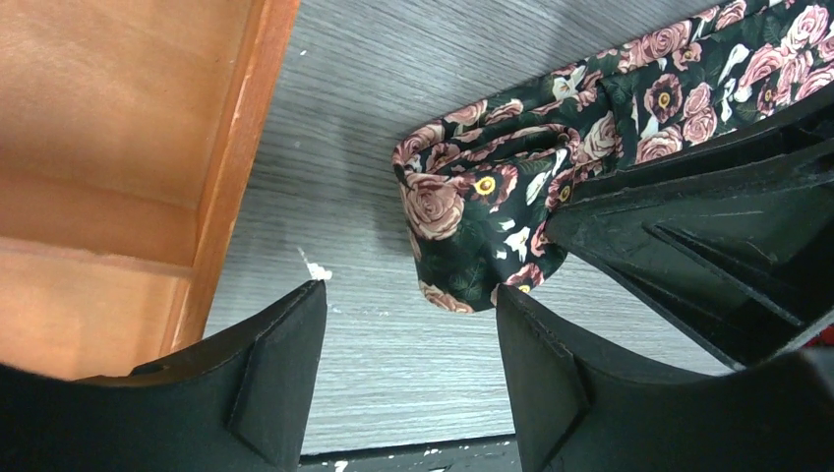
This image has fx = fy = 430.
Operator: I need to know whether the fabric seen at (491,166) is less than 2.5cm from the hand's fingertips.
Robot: No
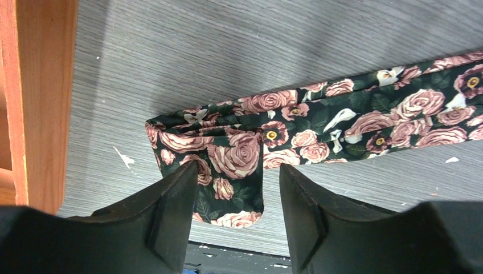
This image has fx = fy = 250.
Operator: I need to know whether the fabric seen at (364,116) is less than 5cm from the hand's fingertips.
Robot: No
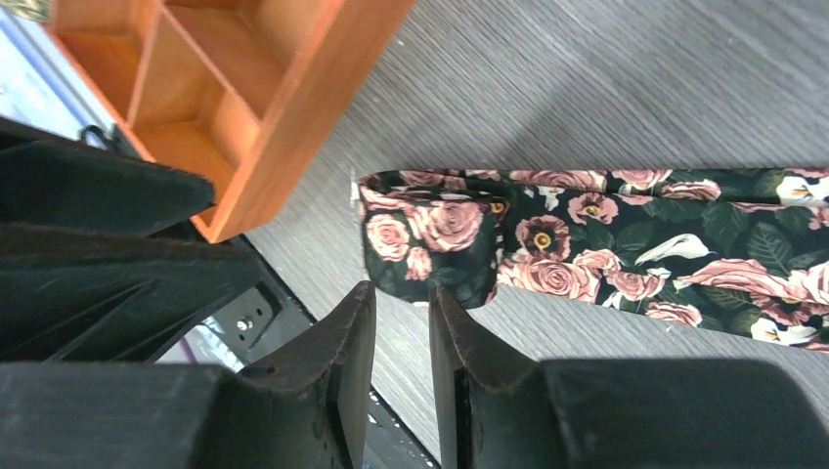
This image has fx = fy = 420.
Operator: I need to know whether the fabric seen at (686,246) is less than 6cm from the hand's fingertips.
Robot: No
